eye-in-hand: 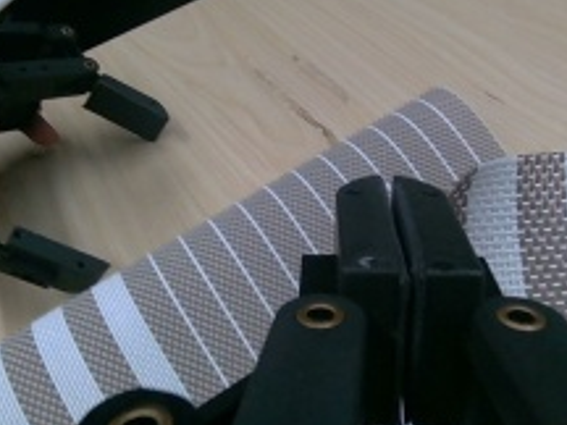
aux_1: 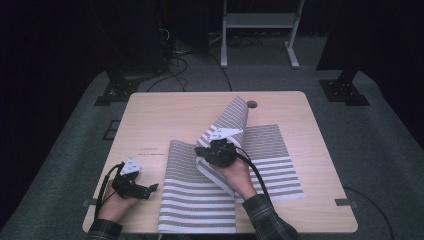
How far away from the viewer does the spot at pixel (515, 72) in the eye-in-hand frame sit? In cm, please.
28.4
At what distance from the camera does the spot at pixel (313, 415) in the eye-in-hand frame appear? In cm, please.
5.8
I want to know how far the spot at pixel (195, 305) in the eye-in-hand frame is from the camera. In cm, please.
20.7
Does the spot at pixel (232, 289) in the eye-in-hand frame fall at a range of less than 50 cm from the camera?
Yes
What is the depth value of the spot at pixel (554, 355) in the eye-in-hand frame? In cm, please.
6.4
